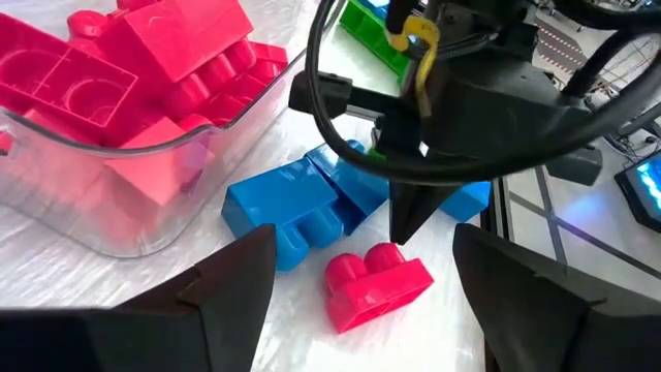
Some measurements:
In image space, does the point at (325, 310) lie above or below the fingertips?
Below
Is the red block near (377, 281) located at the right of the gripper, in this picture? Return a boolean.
True
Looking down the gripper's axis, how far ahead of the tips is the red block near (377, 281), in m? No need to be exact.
0.08
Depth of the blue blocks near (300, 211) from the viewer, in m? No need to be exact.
0.22
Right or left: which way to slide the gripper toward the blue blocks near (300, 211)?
left
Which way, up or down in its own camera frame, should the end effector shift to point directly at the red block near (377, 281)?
down
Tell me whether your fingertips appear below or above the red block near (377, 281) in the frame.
Above
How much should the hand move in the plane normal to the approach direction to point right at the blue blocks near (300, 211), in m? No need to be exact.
0.03 left / 0.04 down
